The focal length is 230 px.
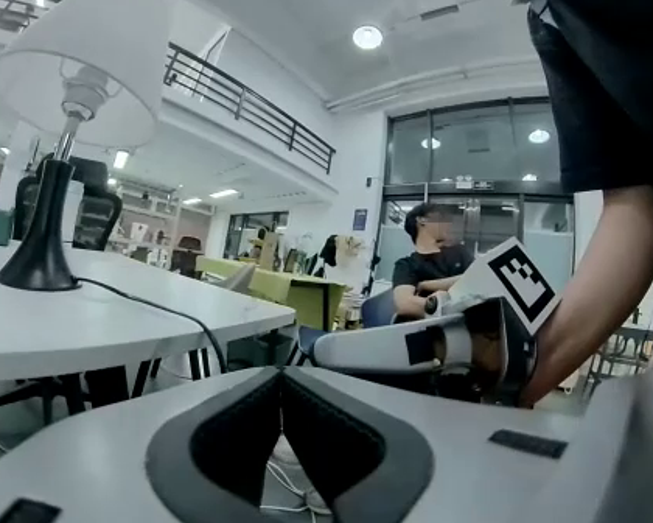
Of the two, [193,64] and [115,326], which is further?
[193,64]

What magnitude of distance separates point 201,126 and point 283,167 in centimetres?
165.0

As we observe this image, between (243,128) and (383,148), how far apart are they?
284.2 centimetres

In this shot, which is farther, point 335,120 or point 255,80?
point 335,120

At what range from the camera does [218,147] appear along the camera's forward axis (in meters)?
3.06

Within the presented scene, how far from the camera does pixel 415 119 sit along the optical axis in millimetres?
4548

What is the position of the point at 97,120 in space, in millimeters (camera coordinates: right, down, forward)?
(-278, -182, 182)

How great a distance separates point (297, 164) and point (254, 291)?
11.556ft

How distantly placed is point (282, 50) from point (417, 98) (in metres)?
2.85

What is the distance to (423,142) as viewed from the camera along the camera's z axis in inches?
175.39

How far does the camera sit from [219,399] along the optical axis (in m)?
0.07

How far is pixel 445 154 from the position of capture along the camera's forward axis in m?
4.22

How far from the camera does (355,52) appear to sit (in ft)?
12.45

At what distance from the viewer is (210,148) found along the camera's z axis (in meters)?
3.10

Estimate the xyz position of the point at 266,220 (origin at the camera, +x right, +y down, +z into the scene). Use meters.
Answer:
(-1.508, -1.061, 5.814)

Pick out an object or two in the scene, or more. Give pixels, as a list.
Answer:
- lamp [58, 168]
- thin black cord [162, 308]

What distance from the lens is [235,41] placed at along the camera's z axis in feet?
10.01

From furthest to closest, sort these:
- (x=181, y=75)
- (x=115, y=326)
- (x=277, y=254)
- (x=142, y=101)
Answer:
(x=181, y=75), (x=277, y=254), (x=142, y=101), (x=115, y=326)
